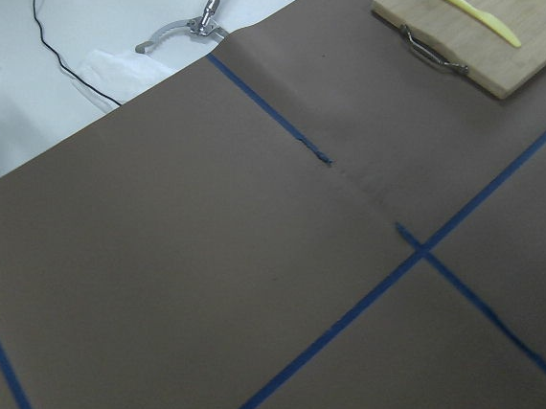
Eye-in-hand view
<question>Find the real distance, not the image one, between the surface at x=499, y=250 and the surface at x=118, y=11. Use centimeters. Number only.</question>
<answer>61.3</answer>
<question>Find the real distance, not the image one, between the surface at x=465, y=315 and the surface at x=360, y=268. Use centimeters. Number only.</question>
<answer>11.3</answer>
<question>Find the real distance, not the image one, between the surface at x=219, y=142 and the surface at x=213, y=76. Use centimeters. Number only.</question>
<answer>9.5</answer>
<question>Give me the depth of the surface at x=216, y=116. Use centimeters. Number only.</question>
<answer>52.1</answer>
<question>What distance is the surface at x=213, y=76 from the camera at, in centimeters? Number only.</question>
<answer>54.4</answer>
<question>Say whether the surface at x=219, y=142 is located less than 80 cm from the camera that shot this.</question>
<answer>yes</answer>
